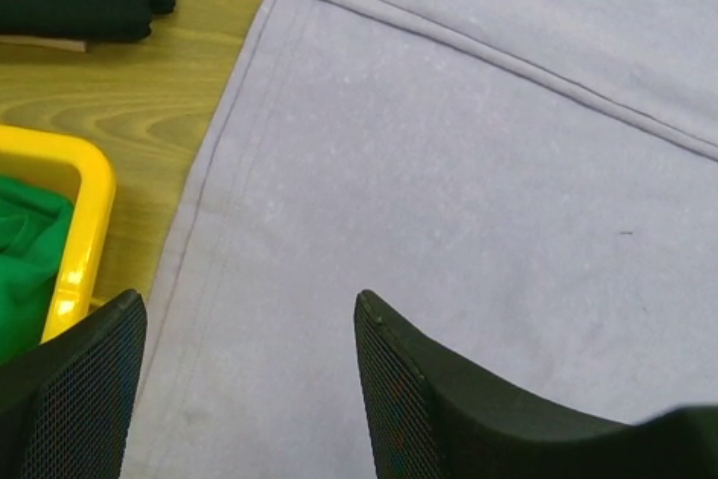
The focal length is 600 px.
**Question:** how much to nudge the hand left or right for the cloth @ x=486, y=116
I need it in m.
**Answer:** right 0.119

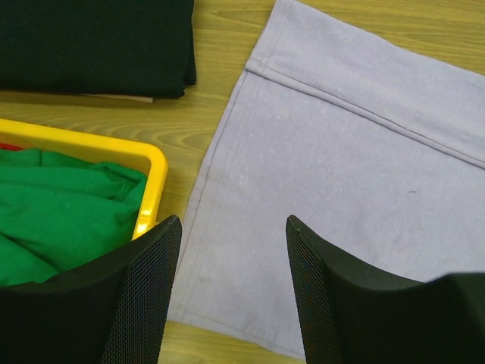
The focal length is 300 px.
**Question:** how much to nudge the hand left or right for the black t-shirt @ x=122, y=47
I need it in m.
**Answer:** left 0.117

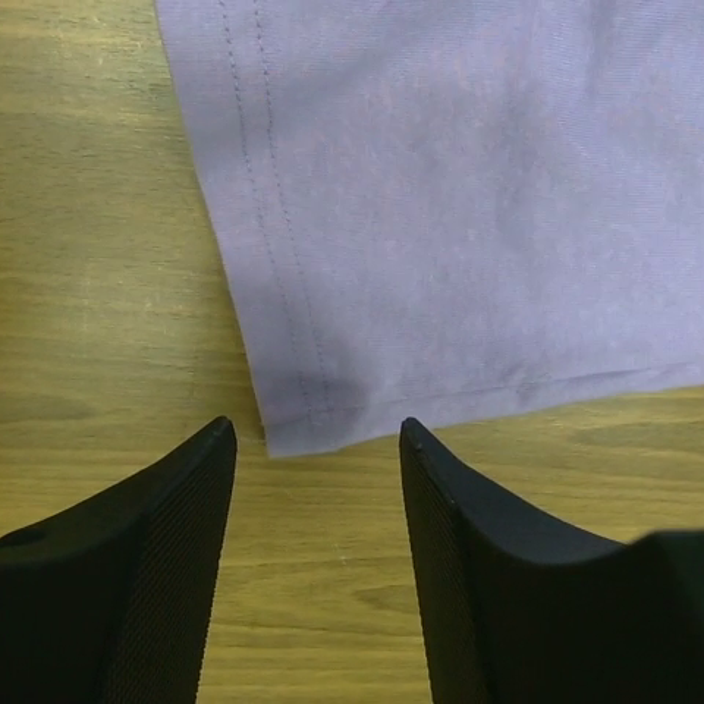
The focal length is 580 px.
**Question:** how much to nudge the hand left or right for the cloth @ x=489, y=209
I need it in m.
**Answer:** right 0.046

